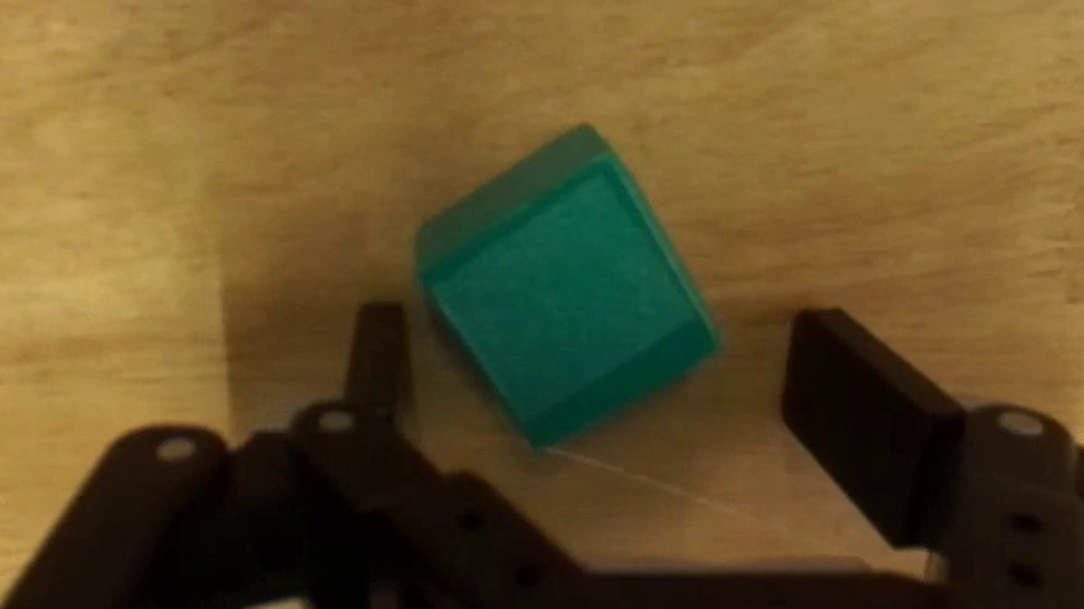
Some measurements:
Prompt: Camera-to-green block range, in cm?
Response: About 14.0 cm.

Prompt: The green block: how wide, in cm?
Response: It measures about 3.5 cm.

